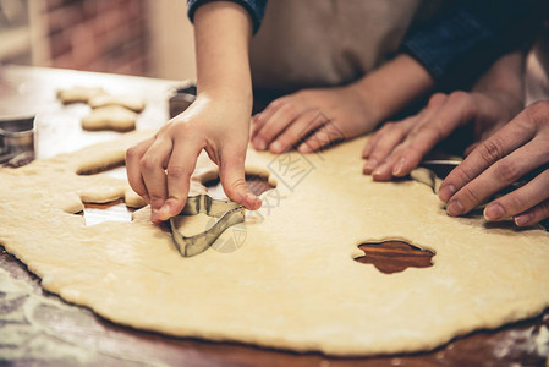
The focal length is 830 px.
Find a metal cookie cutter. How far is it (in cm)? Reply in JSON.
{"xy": [214, 231], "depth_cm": 54.9}
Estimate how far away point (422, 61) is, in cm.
76.0
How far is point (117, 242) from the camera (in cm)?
55.1
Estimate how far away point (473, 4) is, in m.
0.758
